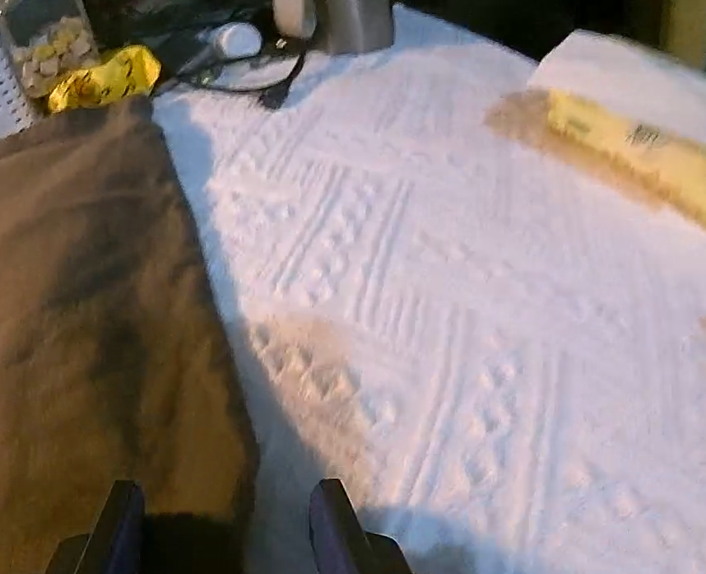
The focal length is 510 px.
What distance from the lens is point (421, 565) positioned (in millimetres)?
111

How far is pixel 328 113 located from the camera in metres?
0.296

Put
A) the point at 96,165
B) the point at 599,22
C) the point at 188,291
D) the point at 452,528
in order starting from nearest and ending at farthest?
the point at 452,528
the point at 188,291
the point at 96,165
the point at 599,22

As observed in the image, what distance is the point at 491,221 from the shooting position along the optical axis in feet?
0.687

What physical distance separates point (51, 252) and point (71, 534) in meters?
0.131

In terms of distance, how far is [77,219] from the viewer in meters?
0.208

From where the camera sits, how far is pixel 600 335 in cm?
16.3

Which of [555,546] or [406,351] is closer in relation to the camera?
[555,546]

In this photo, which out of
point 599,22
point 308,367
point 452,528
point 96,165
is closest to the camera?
point 452,528

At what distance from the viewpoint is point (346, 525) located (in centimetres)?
9.2

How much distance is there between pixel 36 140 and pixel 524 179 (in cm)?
30.5

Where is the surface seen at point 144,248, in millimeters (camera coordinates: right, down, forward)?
(-86, -18, 200)

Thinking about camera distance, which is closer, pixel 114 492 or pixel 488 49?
pixel 114 492

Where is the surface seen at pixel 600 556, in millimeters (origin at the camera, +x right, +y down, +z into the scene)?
(70, 65, 109)

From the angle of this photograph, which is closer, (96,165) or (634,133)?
(634,133)

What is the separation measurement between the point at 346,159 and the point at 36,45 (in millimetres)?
270

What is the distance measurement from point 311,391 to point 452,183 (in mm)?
128

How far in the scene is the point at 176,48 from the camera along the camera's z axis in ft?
1.265

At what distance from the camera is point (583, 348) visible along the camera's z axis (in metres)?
0.159

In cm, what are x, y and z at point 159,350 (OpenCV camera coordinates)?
(-6.4, 2.1, 15.9)

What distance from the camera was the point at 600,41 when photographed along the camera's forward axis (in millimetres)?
223

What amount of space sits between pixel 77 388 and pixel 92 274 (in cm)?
5.8

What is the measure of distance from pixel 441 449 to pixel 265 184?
0.514 ft
